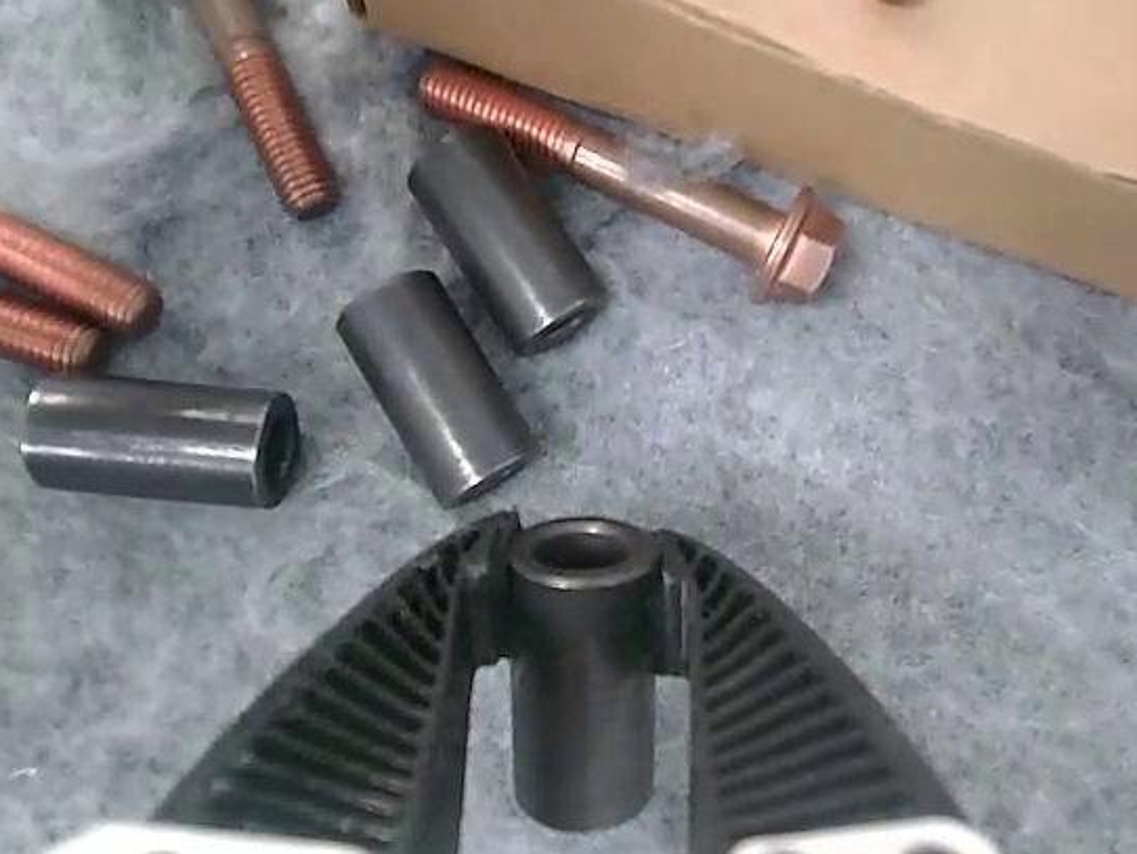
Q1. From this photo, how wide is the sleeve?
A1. 18 millimetres.

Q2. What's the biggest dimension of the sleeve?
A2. 39 millimetres.

